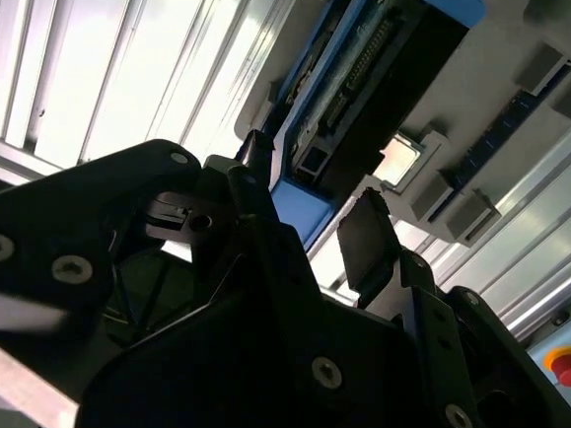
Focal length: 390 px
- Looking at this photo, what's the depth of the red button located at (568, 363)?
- Around 34.9 centimetres.
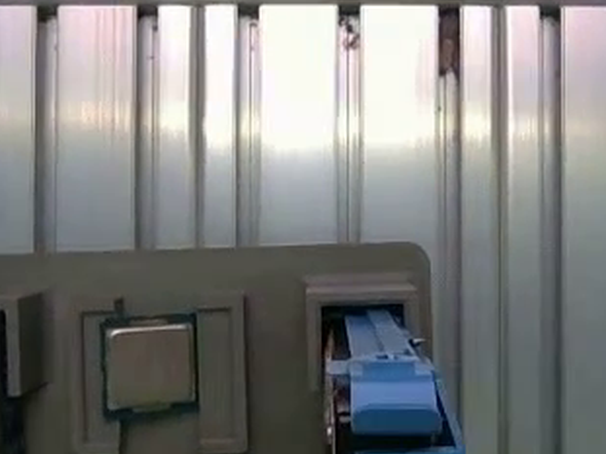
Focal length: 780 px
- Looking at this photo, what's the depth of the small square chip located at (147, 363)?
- Around 28.9 centimetres.
